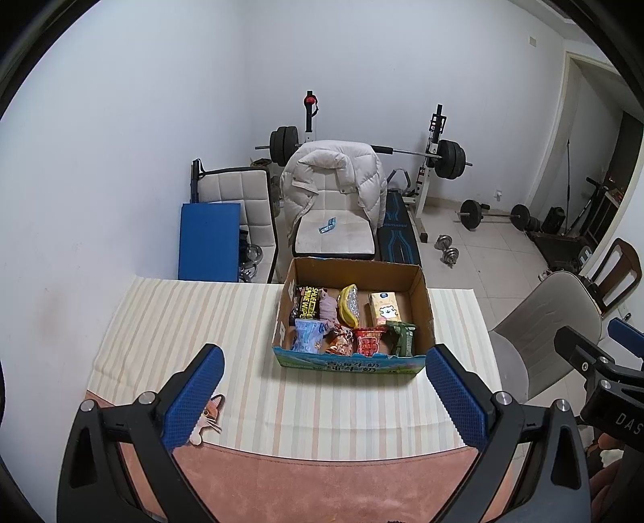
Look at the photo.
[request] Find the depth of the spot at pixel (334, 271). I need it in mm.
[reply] 634
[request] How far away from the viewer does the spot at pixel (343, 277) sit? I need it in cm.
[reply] 65
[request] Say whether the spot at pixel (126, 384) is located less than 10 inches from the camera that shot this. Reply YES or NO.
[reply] NO.
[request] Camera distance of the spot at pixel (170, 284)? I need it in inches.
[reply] 27
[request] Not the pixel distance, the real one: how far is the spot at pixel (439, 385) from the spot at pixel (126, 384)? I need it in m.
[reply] 0.73
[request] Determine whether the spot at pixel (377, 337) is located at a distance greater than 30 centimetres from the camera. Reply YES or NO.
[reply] YES.
